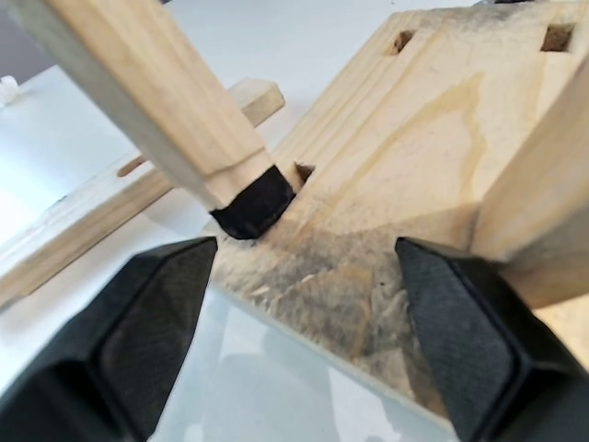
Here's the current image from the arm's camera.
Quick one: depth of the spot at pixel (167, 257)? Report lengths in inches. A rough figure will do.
3 inches.

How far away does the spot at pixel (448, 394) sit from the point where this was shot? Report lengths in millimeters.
65 millimeters.

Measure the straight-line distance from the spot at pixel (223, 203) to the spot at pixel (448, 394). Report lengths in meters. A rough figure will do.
0.09 meters.

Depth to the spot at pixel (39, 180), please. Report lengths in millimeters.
251 millimeters.

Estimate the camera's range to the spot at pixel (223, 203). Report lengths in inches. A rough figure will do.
4 inches.

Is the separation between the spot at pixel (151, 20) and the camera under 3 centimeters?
Nope.

